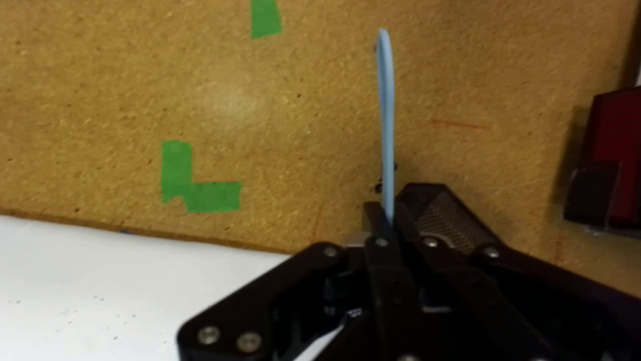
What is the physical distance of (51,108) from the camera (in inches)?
10.20

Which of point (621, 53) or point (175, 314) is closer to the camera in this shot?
point (175, 314)

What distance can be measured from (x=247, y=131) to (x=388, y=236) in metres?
0.176

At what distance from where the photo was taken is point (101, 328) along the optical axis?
270 millimetres

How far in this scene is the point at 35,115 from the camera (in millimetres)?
258

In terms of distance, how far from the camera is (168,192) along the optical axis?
0.274 m

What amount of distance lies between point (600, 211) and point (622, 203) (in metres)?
0.015

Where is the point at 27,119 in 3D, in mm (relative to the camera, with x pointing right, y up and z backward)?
(-205, 44, -258)

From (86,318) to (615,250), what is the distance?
1.449 ft

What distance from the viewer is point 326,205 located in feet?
0.954

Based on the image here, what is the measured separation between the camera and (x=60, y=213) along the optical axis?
0.265m

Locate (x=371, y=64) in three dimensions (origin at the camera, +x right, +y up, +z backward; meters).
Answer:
(0.040, 0.093, -0.289)

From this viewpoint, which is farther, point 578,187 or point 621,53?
point 621,53

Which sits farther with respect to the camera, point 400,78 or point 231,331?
point 400,78

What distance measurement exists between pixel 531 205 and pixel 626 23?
0.177m

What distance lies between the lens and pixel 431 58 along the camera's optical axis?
0.296 m

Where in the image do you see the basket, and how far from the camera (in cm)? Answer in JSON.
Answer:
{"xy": [445, 218], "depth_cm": 26.0}

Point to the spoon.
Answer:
(386,109)

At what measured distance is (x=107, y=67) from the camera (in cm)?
26.3
